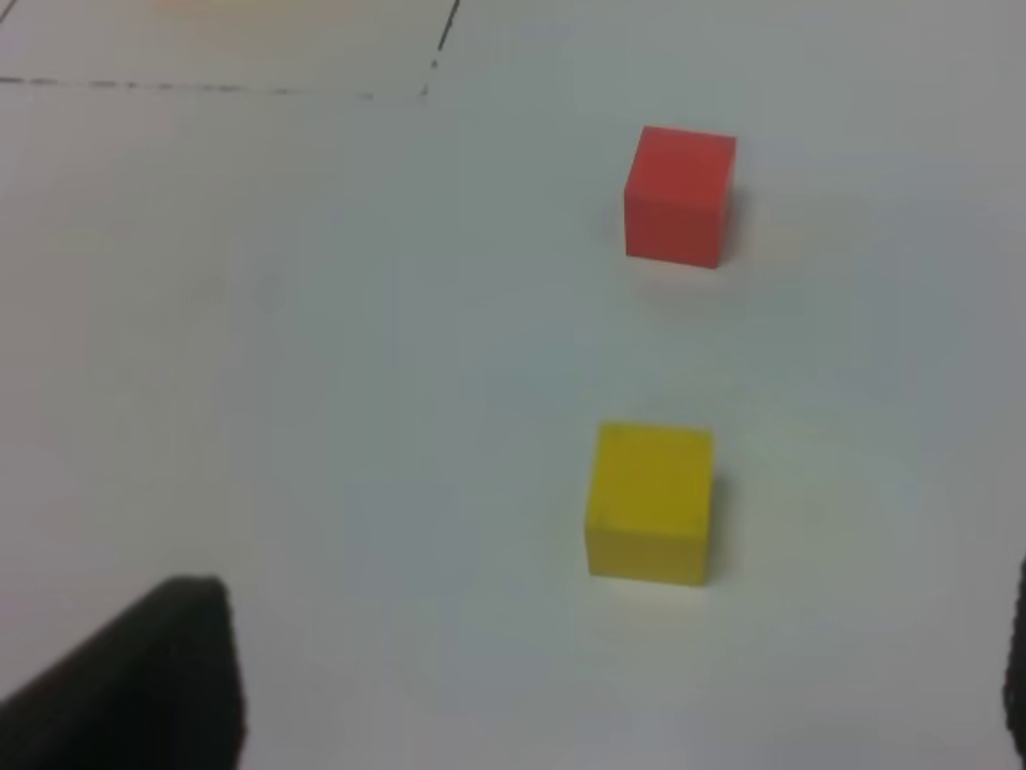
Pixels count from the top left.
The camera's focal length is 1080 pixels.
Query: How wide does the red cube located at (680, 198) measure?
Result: around 4.1 centimetres
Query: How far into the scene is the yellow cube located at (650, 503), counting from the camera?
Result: around 34.4 centimetres
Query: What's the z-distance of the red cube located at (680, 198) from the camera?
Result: around 42.2 centimetres
